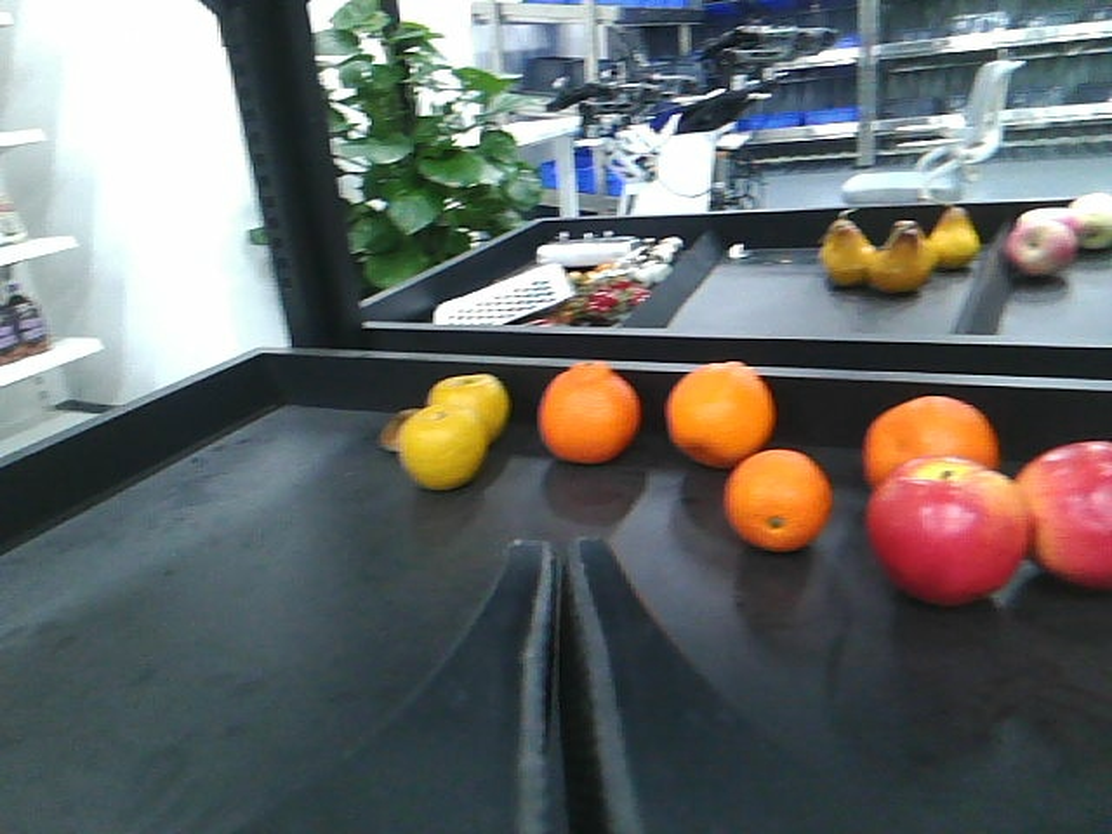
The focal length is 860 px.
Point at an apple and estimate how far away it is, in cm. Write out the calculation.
Location: (947, 522)
Opposite edges: (923, 459), (976, 599)
Apparent size = √((976 − 923)² + (599 − 459)²) = 150 px
Actual size ≈ 9.3 cm
Distance from the camera = focal length × actual size ÷ apparent size = 860 × 9.3 ÷ 150 = 53.3 cm
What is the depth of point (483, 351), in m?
1.061
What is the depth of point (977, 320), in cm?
100.9
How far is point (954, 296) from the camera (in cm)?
120.2
